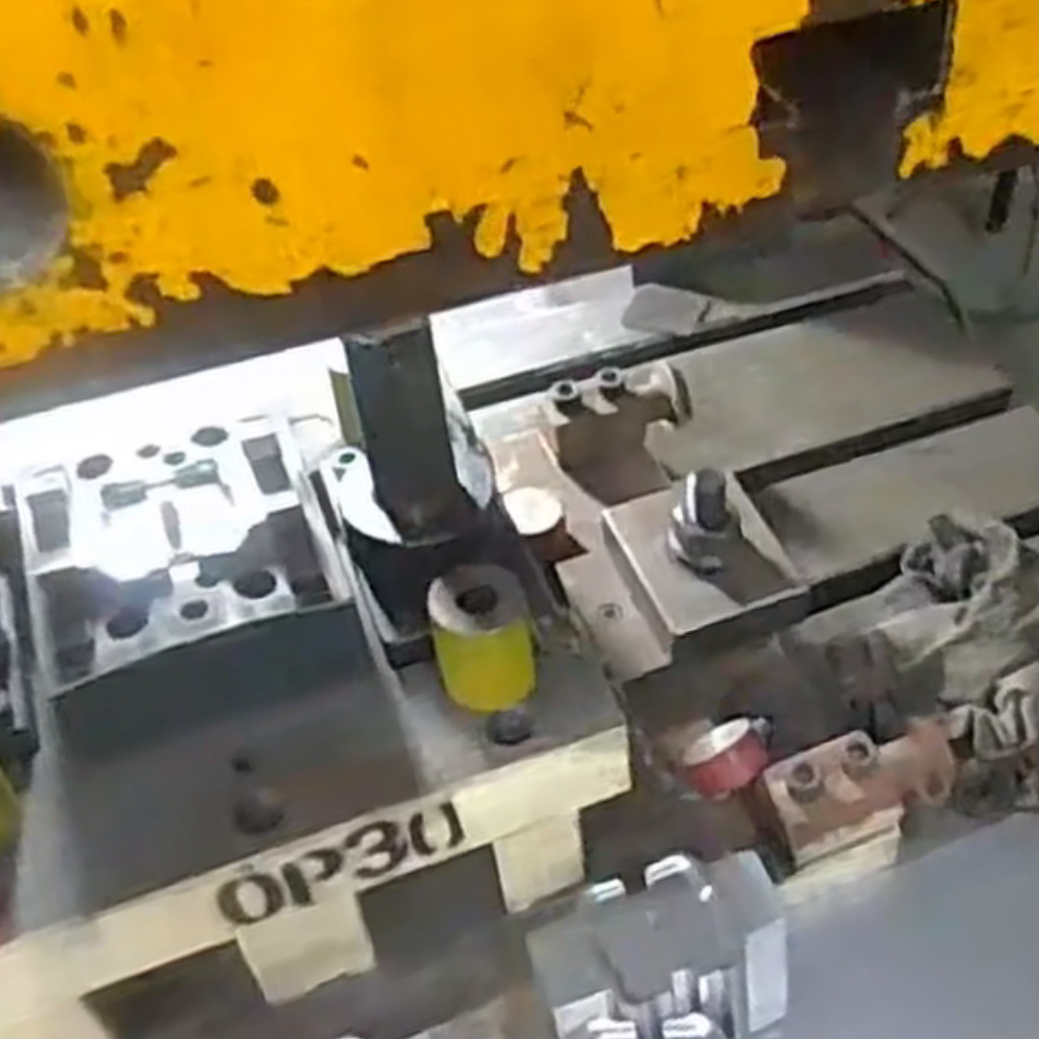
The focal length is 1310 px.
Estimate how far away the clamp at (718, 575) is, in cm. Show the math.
Endpoints: (664, 488), (742, 640)
Physical size ≈ 9.3 cm
Apparent size = √((742 − 664)² + (640 − 488)²) = 171 px
Distance = focal length × physical size / apparent size = 1310 × 9.3 / 171 = 71.2 cm
